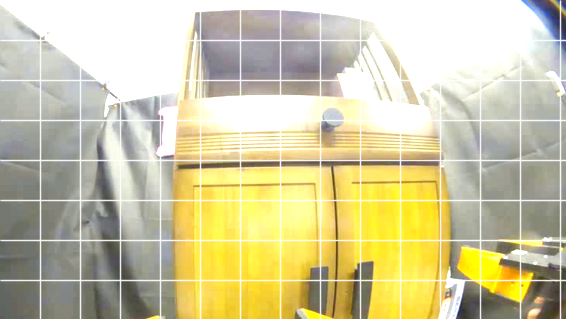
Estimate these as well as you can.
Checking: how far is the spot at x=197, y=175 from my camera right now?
Approximately 237 millimeters.

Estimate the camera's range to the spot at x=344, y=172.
Approximately 266 millimeters.

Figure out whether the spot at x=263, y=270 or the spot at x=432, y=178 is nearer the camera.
The spot at x=263, y=270.

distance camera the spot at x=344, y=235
Approximately 248 millimeters.

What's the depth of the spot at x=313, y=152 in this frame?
Approximately 264 millimeters.

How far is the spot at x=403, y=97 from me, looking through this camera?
Approximately 429 millimeters.

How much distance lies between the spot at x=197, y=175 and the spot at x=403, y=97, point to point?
Approximately 404 millimeters.

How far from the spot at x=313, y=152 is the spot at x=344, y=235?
Approximately 104 millimeters.

